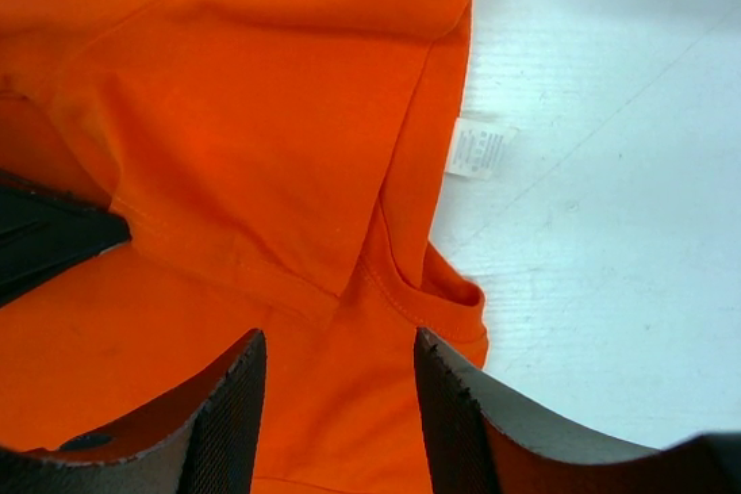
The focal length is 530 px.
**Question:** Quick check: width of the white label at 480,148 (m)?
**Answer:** ~0.023 m

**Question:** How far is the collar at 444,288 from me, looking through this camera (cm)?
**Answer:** ~26.8 cm

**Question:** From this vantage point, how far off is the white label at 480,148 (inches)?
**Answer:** ~9.5 in

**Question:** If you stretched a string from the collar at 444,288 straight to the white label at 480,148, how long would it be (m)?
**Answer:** ~0.071 m

